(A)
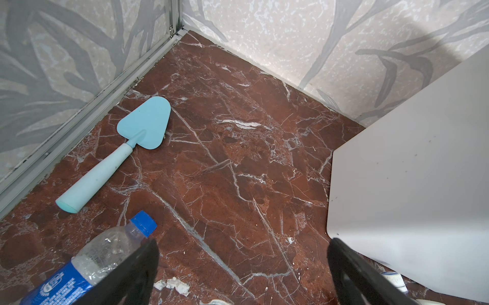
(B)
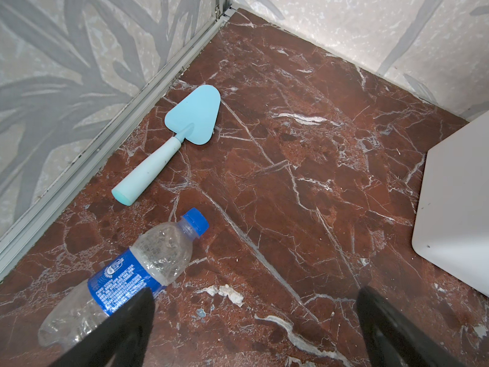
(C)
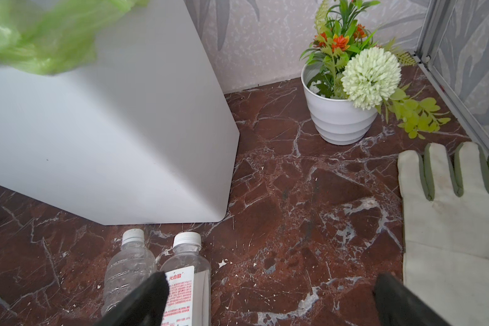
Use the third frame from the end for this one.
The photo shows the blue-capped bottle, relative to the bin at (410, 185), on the left.
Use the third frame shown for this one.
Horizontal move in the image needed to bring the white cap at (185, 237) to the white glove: right.
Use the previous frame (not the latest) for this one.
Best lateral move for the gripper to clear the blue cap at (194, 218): right.
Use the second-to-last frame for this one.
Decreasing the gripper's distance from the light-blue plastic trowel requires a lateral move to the left.
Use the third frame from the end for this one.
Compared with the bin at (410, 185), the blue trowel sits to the left in the photo.
